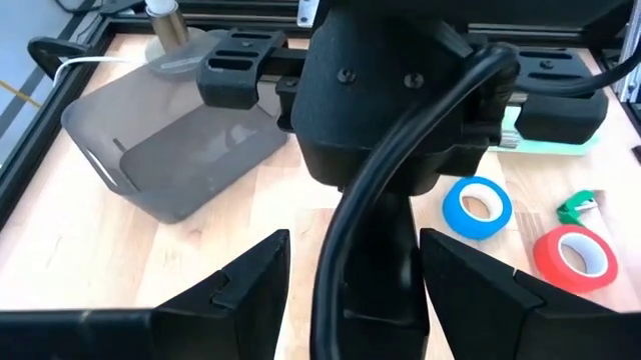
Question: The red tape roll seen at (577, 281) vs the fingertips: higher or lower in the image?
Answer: lower

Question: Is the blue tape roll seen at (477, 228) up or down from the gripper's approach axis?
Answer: down

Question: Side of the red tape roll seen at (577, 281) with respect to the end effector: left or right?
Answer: right

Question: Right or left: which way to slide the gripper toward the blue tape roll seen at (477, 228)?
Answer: right

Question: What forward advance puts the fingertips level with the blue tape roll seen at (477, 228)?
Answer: 0.186 metres

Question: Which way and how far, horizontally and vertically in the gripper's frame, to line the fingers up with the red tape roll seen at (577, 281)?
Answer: 0.217 metres to the right, 0.126 metres down

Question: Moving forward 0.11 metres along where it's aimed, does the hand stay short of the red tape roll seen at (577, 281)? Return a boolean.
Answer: true

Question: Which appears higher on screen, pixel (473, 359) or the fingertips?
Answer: the fingertips

